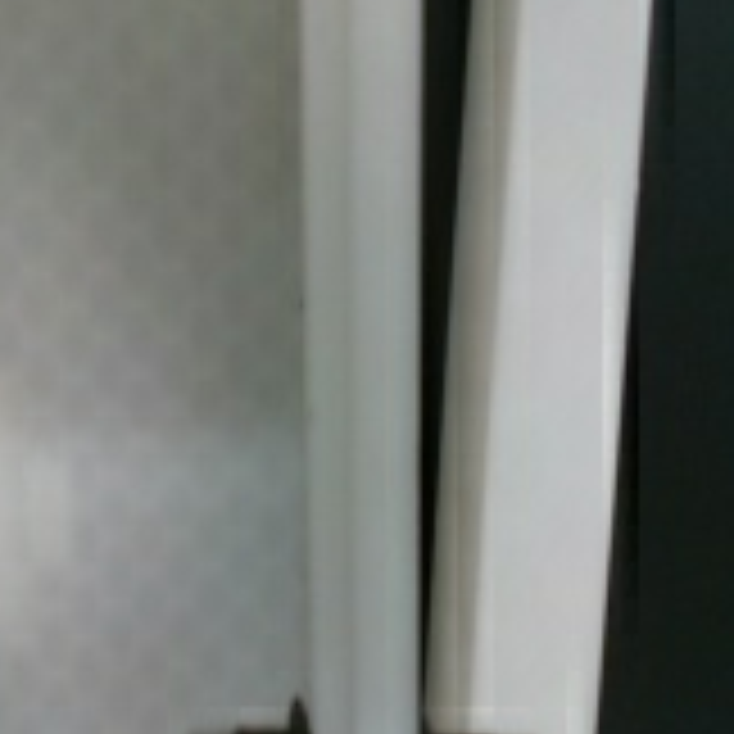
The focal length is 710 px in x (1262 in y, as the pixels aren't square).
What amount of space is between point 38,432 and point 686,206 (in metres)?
0.119

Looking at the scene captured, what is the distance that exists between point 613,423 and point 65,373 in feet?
0.336

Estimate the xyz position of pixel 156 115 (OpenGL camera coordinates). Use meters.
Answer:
(-0.027, 0.018, -0.090)

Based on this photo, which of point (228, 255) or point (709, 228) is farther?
point (709, 228)

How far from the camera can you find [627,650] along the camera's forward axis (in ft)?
0.478

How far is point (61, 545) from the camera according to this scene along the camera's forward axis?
0.300ft

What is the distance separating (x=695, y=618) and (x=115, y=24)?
0.409ft

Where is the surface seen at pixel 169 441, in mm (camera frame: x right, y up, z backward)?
(-26, -5, -92)

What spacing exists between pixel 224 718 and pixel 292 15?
0.172 feet

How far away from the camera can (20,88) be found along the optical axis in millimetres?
88

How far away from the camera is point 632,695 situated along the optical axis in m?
0.146

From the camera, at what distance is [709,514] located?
0.482ft

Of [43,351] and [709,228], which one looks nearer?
[43,351]

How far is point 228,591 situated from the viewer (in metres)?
0.093

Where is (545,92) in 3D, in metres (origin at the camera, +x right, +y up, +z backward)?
(0.034, 0.029, -0.140)

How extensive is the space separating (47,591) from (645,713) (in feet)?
0.375

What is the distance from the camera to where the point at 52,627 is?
9.2cm

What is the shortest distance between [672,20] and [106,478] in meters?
0.115

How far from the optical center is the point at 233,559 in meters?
0.093

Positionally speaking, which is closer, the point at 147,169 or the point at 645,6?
the point at 147,169

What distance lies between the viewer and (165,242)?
9.0 centimetres
